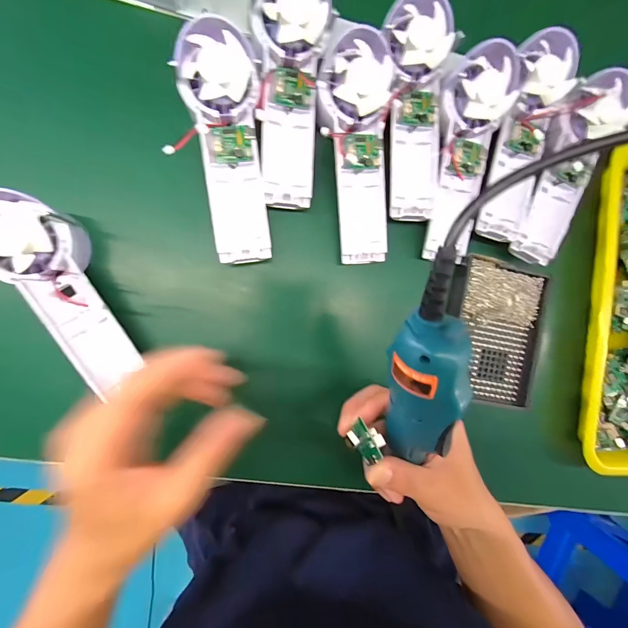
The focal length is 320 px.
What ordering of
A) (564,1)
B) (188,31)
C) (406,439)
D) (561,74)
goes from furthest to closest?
(564,1) → (561,74) → (188,31) → (406,439)

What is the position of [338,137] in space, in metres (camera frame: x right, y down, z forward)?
(0.020, -0.148, 0.267)

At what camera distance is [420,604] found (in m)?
0.271

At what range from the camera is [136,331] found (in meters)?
0.291

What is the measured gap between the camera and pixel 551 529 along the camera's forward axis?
3.374 feet

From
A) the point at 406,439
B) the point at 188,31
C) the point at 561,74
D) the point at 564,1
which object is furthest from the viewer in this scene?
the point at 564,1

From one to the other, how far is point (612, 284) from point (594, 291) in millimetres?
18

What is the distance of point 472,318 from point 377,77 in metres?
0.225

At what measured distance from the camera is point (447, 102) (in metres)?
0.275

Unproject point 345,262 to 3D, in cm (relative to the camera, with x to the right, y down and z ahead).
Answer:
(2.8, -4.7, 28.6)

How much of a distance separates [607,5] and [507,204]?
1.498 ft

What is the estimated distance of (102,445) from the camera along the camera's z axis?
16.0cm

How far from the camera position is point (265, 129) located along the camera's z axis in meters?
0.263

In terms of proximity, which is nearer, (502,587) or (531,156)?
(502,587)

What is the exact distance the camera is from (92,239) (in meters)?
0.275

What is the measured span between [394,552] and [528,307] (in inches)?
10.98

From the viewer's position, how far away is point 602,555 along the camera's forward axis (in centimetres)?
91.7

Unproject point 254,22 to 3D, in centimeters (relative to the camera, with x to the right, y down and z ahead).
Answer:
(-4.7, -23.1, 25.1)

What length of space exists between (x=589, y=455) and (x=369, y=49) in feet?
1.382

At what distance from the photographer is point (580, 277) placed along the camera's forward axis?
1.124 ft

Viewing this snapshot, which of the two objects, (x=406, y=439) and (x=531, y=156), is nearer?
(x=406, y=439)

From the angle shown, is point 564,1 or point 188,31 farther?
point 564,1

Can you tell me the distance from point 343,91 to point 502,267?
8.47 inches
